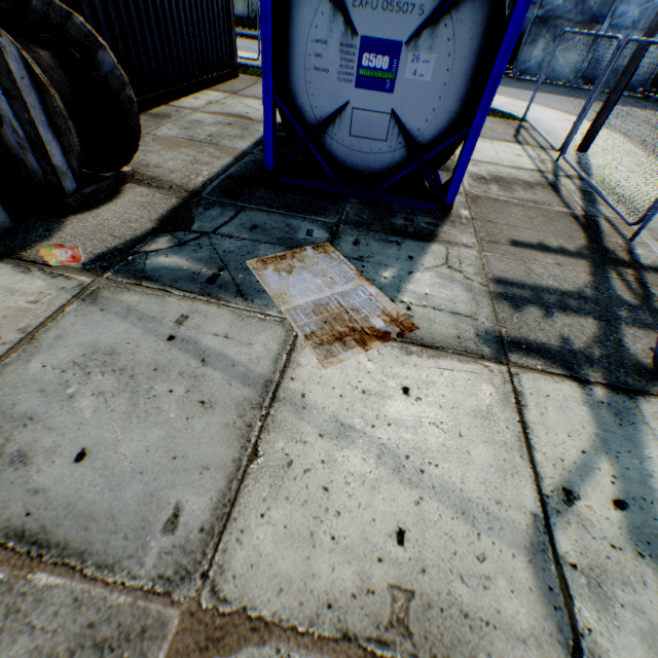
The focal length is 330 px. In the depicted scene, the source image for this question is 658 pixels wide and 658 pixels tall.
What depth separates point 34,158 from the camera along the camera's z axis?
3.56 metres

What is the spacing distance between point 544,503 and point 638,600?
57 cm

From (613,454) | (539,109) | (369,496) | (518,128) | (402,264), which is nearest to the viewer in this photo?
(369,496)

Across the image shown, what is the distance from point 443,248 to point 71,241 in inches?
169

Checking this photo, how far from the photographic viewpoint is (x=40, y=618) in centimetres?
149

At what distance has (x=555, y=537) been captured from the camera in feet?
6.43

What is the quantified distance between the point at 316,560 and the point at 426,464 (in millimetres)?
904

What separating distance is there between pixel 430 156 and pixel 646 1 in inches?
1035

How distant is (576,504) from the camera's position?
2109 mm

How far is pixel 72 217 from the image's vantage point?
3.83 meters

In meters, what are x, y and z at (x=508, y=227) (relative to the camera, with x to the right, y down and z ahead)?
(2.66, -1.50, 4.89)

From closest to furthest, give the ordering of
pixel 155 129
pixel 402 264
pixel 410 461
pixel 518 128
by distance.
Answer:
pixel 410 461 → pixel 402 264 → pixel 155 129 → pixel 518 128

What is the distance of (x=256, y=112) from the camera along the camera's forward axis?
25.9 feet

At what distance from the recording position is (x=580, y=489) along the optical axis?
218cm

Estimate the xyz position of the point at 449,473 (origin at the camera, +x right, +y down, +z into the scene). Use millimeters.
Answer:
(795, 950, 2164)

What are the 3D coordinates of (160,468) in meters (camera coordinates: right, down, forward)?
(-1.02, 0.85, 2.00)

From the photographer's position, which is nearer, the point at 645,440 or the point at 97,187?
the point at 645,440

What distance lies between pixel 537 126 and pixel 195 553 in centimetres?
1333

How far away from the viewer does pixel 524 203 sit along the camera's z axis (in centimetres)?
564

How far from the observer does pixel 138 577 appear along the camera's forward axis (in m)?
1.63

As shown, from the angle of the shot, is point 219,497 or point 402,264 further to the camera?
point 402,264

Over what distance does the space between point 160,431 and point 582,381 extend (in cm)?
339

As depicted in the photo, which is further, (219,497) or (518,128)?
(518,128)
